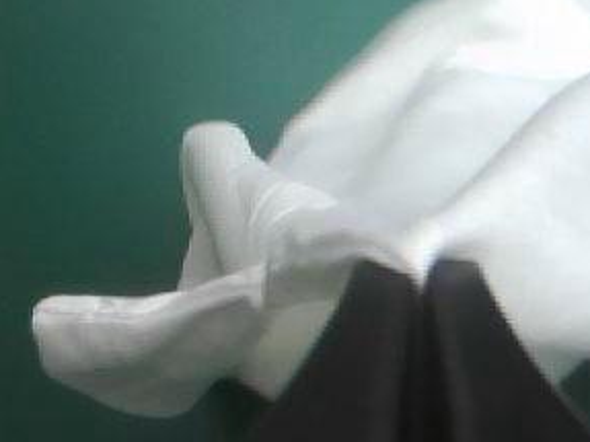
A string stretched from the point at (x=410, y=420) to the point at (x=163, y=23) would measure 40.1 cm.
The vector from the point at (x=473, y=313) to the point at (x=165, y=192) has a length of 35.5 cm.
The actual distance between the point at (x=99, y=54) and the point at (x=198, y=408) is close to 16.9 cm.
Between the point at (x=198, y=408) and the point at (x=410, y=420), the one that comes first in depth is the point at (x=410, y=420).
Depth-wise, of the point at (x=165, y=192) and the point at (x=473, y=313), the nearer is the point at (x=473, y=313).
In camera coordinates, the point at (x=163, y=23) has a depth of 48.1 cm.
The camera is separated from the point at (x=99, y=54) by 47.7 cm.
